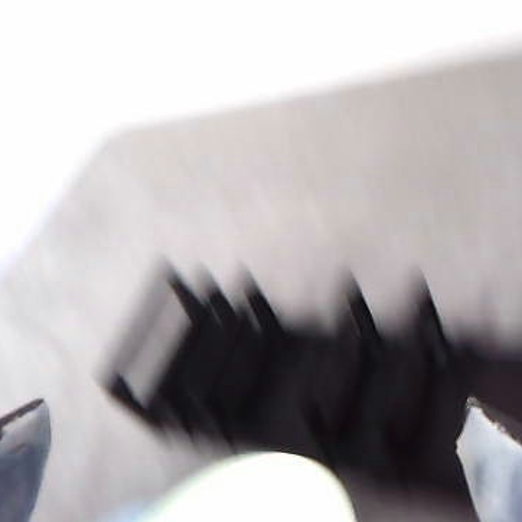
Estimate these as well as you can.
- How far must I translate sideways so my jaws align with the plate rack located at (362,365)? Roughly is fine.
- Right 8 cm
- Teleop check — nudging the hand 20 cm forward, would it still be short of the plate rack located at (362,365)? Yes or no?
- Yes
